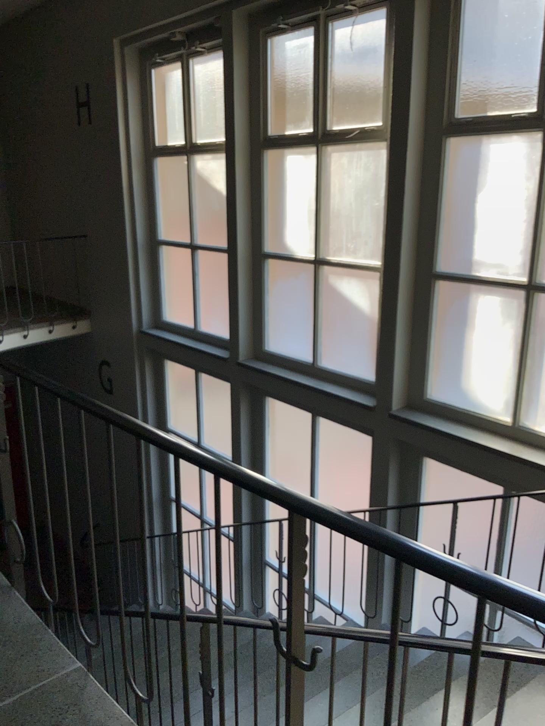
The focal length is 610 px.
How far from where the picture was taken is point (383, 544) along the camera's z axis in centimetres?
101

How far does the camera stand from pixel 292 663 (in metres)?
1.20

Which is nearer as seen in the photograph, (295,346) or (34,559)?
(34,559)

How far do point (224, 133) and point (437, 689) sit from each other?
4.12 meters

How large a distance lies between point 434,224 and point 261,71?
6.43ft

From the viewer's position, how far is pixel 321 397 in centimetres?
465

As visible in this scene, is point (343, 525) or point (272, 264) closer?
point (343, 525)

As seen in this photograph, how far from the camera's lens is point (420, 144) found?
143 inches

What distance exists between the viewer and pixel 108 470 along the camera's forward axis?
63.1 inches

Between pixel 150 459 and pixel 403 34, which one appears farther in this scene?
pixel 403 34

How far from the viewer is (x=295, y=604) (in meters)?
1.19

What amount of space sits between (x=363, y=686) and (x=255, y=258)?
3.58 m

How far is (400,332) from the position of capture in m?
3.92

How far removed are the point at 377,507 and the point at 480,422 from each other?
3.58 feet

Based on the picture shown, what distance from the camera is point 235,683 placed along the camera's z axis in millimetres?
2402

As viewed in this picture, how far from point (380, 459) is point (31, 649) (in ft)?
8.95

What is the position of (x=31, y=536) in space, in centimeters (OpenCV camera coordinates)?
(-83, 60, 208)

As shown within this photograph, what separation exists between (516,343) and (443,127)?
1328mm

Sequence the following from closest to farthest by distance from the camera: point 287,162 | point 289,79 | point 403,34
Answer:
point 403,34
point 289,79
point 287,162

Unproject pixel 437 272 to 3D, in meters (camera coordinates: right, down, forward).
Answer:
(1.02, -0.55, 3.81)

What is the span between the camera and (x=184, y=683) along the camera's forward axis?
1.78m

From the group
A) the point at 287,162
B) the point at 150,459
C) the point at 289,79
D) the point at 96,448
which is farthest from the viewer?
the point at 287,162

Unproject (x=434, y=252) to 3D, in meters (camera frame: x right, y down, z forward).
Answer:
(1.00, -0.67, 3.78)
